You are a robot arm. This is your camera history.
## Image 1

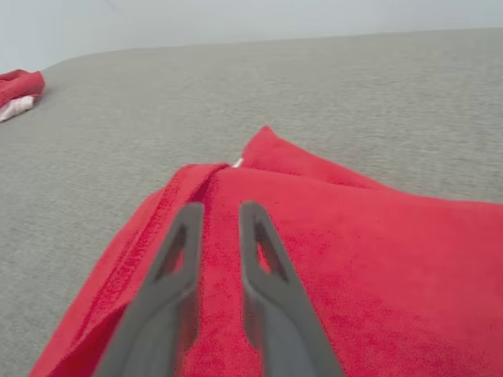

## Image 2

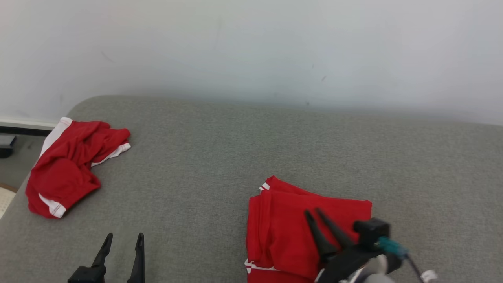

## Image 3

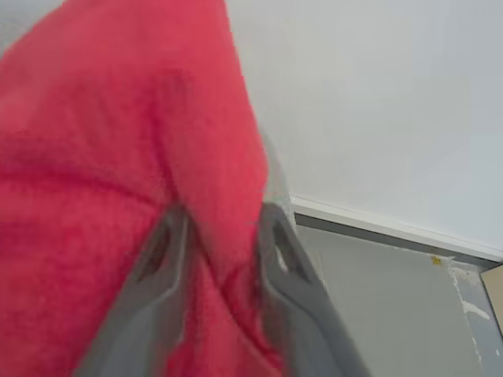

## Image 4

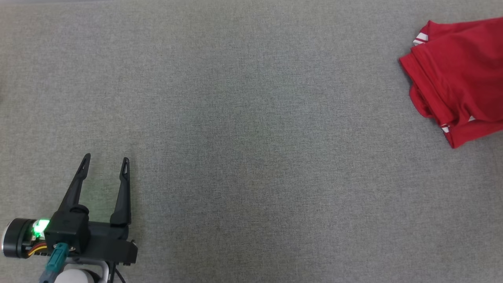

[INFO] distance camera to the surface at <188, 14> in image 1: 0.645 m.
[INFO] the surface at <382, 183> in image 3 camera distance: 0.628 m.
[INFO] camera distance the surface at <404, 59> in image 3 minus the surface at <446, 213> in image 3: -0.253 m.
